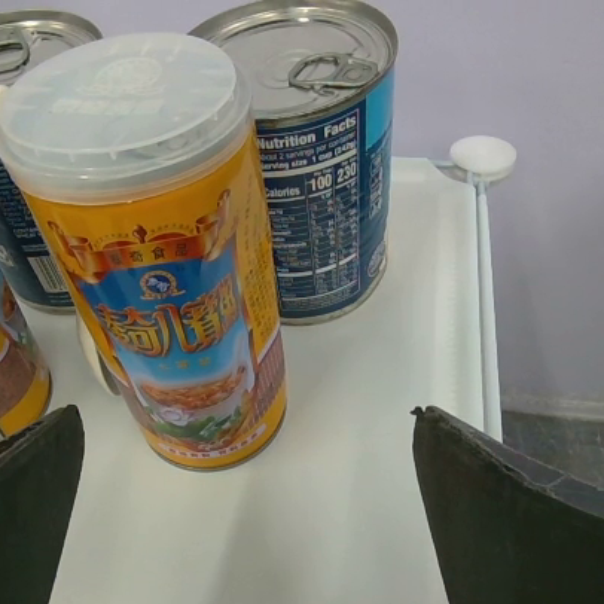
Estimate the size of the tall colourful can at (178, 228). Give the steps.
True span ~ 14.6 cm
Opposite edges: (85, 46), (279, 425)
Apparent span = sqrt((279 - 85)**2 + (425 - 46)**2) = 426 px
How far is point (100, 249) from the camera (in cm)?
14.6
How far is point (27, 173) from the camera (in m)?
0.136
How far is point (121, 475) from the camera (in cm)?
23.3
